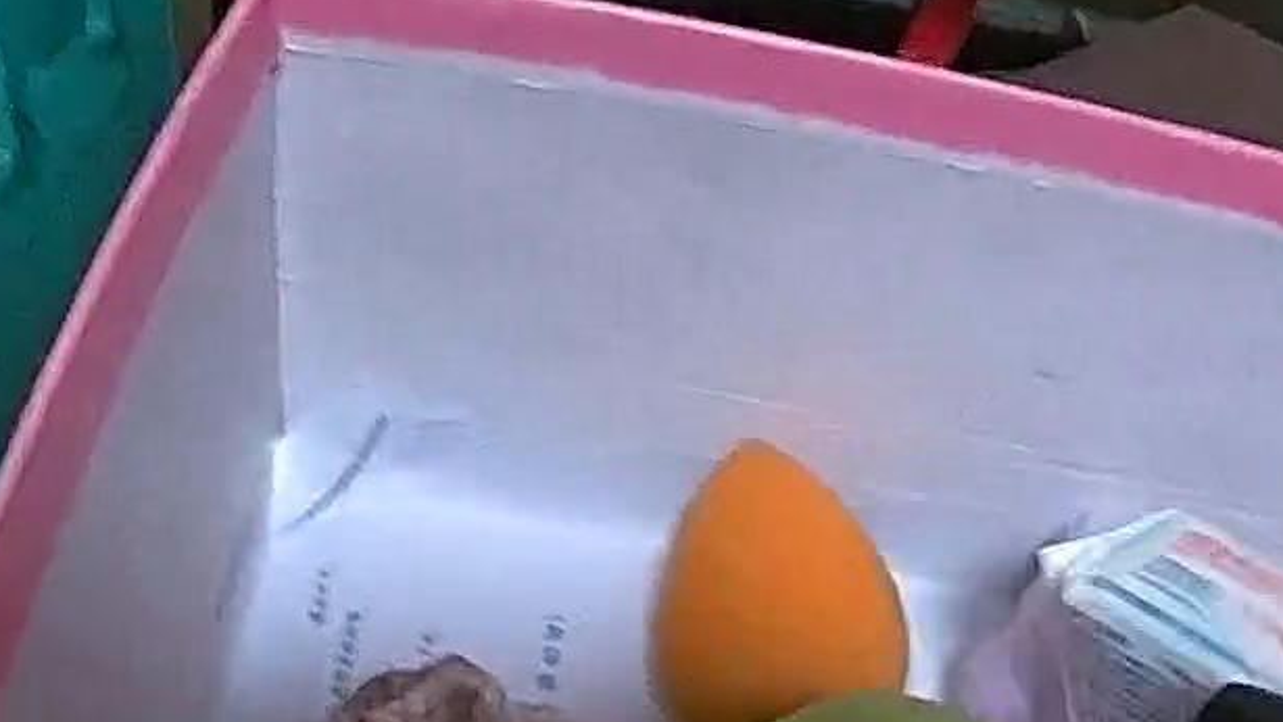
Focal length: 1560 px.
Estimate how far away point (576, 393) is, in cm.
25.5
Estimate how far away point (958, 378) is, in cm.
24.8
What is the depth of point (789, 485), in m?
0.249
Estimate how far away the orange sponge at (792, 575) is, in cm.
24.6
